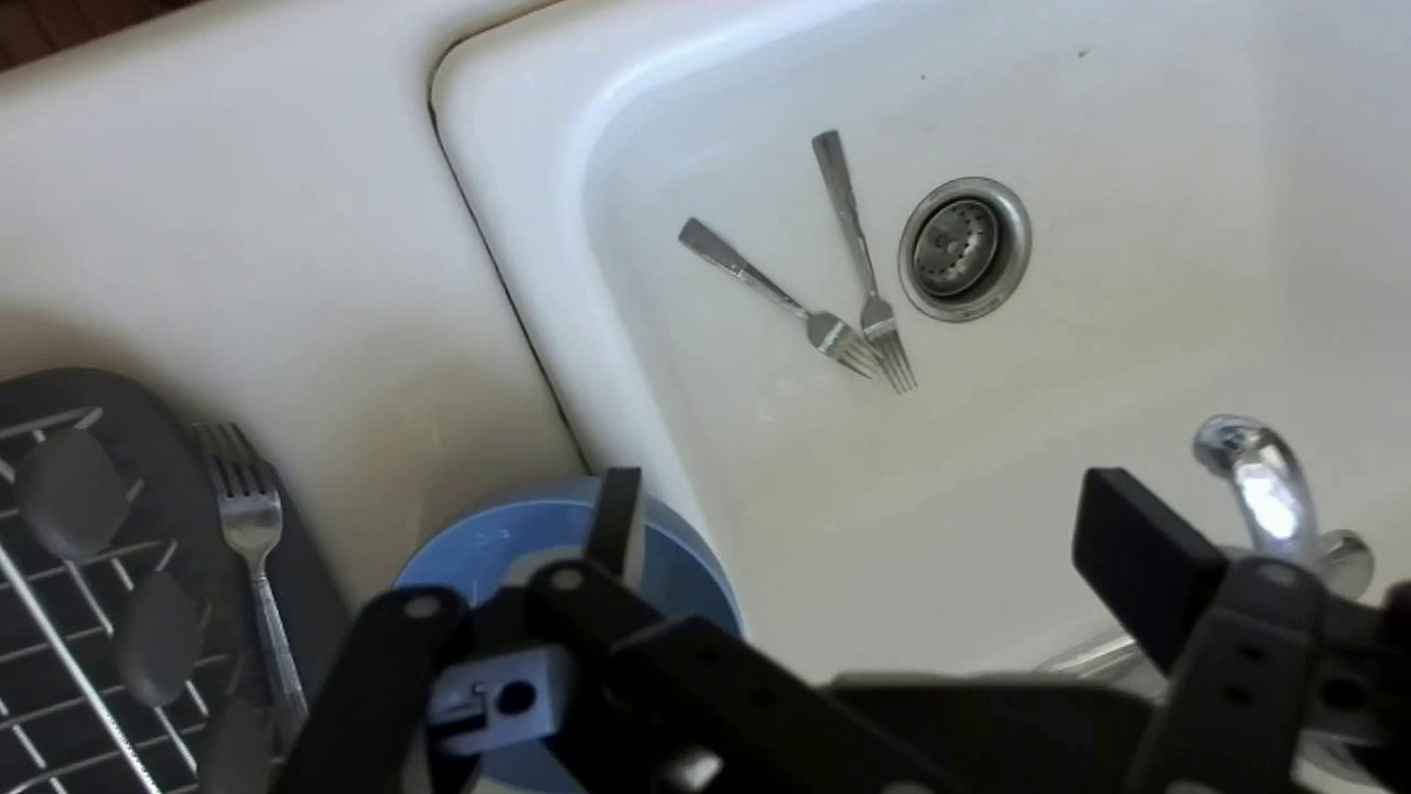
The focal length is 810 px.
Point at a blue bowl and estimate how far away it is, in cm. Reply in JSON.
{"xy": [475, 545], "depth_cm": 37.6}
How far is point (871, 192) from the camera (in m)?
0.601
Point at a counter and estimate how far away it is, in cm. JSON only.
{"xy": [256, 211], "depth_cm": 35.8}
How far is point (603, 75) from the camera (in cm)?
35.9
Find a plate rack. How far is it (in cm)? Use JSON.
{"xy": [77, 668], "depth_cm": 35.4}
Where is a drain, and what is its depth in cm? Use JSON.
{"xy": [966, 248], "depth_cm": 63.3}
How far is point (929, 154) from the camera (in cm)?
60.2
